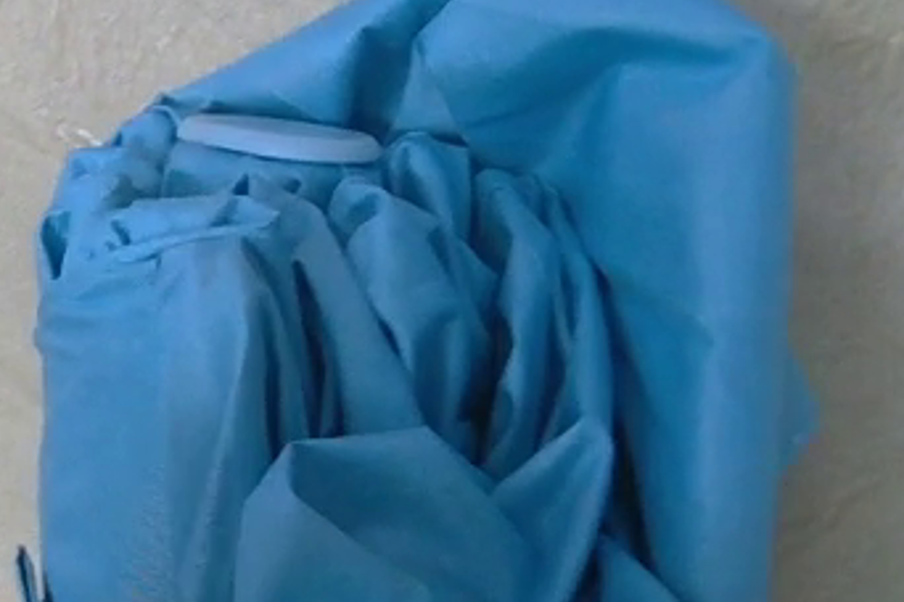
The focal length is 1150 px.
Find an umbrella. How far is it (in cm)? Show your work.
Pixel: (432, 402)
Edge pixels: (42, 464), (785, 458)
Apparent span = √((785 - 42)² + (464 - 458)²) = 743 px
Actual span ≈ 6.3 cm
Depth = focal length · actual span / apparent span = 1150 · 6.3 / 743 = 9.8 cm
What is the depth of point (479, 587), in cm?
8.6
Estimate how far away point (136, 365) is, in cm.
9.8
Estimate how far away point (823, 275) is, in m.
0.129
